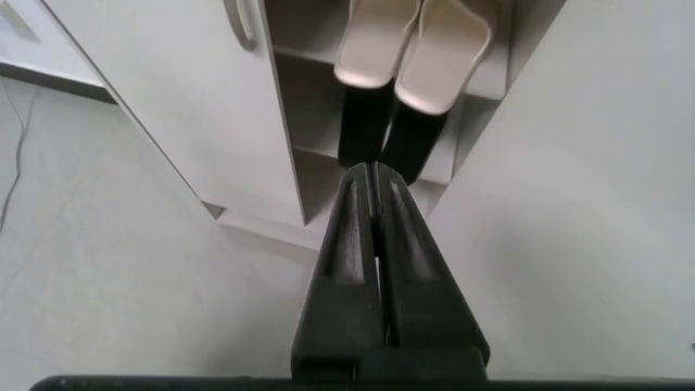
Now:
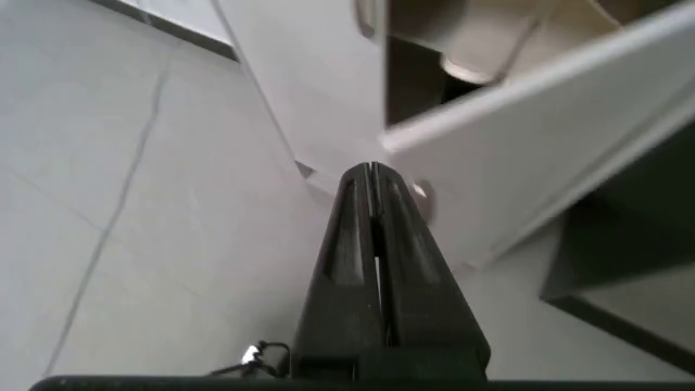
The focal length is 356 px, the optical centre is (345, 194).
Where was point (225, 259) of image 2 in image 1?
[133, 326]
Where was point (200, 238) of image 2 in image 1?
[97, 309]
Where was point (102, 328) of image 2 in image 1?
out of view
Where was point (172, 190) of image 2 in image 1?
[52, 260]
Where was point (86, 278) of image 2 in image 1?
out of view
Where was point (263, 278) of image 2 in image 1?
[183, 337]
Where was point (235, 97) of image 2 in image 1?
[120, 143]
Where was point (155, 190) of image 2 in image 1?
[29, 265]
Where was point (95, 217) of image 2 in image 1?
out of view
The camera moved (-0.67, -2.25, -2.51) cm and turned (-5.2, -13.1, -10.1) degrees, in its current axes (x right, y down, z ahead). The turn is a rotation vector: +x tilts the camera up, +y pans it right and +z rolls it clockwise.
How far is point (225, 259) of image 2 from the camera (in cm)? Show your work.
Same point in image 1: (133, 326)
Lens distortion: small
Corrected for the turn = (133, 326) rotated by (5.2, 13.1, 10.1) degrees = (221, 252)
Shift in y = 252 - 259 = -7 px, too small to triangulate
Depth: about 102.6 cm
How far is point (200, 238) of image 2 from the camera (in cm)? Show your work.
Same point in image 1: (97, 309)
Lens distortion: small
Corrected for the turn = (97, 309) rotated by (5.2, 13.1, 10.1) degrees = (195, 231)
Shift in y = 231 - 238 = -7 px, too small to triangulate
Depth: about 105.2 cm
